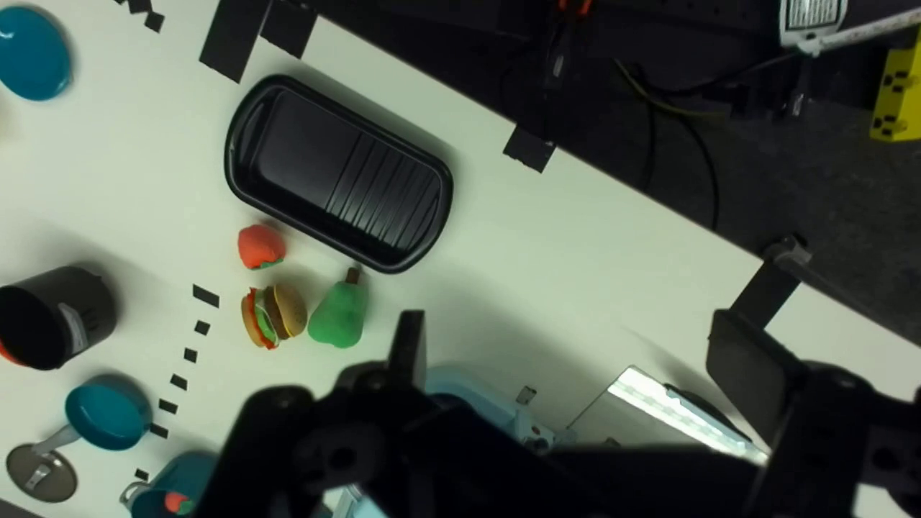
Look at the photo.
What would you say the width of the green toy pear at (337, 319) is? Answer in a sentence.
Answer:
In reality, the green toy pear at (337, 319) is 5.6 centimeters wide.
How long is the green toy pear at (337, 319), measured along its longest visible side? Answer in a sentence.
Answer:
The true length of the green toy pear at (337, 319), not its pixel size, is 8.3 centimeters.
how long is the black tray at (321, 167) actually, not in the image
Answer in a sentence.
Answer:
Taking its longest dimension, the black tray at (321, 167) measures about 26.5 centimeters.
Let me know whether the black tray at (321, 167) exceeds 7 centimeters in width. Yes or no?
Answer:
Yes
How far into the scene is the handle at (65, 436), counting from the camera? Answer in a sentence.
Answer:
The camera is separated from the handle at (65, 436) by 79.4 centimeters.
